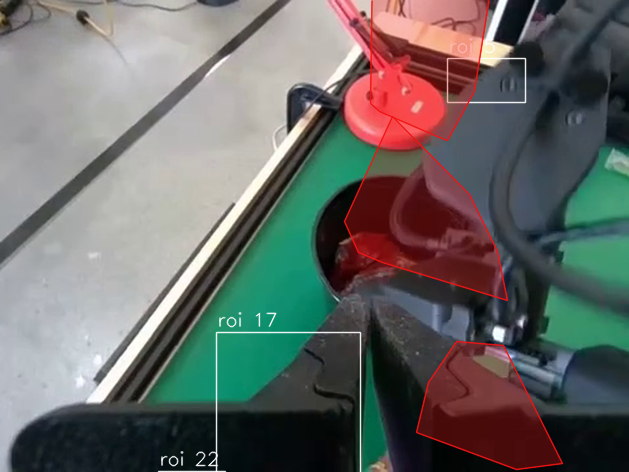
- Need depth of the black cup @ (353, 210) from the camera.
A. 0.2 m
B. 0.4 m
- B.
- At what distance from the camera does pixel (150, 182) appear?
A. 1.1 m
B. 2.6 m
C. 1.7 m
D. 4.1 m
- C.
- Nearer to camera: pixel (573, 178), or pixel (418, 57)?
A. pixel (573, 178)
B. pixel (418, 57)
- A.
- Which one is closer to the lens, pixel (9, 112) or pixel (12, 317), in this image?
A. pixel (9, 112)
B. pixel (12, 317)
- B.
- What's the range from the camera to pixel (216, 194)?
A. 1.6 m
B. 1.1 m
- A.
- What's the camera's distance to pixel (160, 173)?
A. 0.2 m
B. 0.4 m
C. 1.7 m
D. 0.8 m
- C.
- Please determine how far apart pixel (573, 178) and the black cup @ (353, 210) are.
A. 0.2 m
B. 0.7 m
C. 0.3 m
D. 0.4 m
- C.
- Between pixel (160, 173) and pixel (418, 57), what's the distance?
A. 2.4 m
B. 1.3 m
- B.
